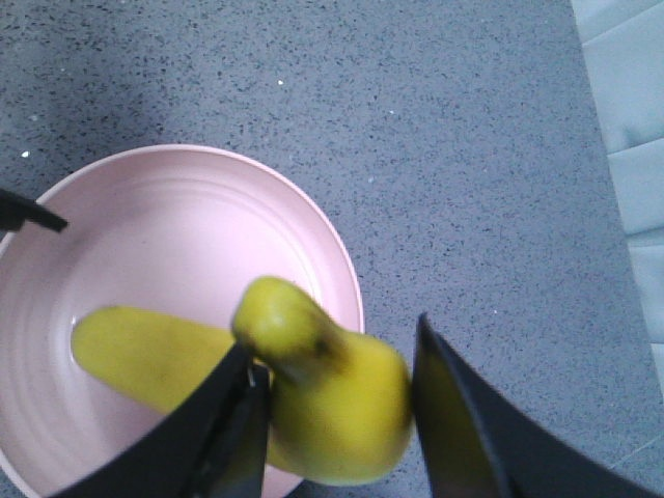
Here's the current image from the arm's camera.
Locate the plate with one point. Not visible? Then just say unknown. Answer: column 157, row 239
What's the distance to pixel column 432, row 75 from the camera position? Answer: 411 millimeters
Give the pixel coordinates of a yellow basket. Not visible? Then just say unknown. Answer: unknown
